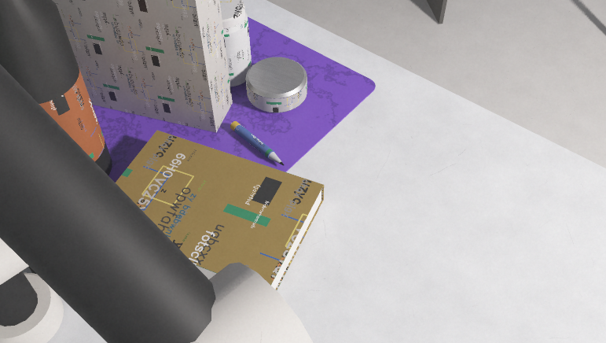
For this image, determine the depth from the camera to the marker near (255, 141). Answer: From the look of it, the marker near (255, 141) is 82.8 cm from the camera.
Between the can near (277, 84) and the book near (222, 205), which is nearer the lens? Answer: The nearer to the camera, of the book near (222, 205) and the can near (277, 84), is the book.
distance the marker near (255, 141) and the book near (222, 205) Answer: The 3D distance between the marker near (255, 141) and the book near (222, 205) comes to 12.4 cm.
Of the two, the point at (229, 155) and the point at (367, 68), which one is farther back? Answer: Between the point at (367, 68) and the point at (229, 155), the one that lies farther from the camera is the point at (367, 68).
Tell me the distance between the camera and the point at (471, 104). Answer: In camera coordinates, the point at (471, 104) has a depth of 89.1 cm.
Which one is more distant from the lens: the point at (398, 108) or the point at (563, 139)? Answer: Of the two, the point at (398, 108) and the point at (563, 139), the farther is the point at (563, 139).
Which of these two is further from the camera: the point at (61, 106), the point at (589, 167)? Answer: In this photo, of the point at (61, 106) and the point at (589, 167), the more distant one is the point at (589, 167).
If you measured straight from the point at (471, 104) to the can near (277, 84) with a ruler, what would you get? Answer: The direct distance between the point at (471, 104) and the can near (277, 84) works out to 27.3 cm.
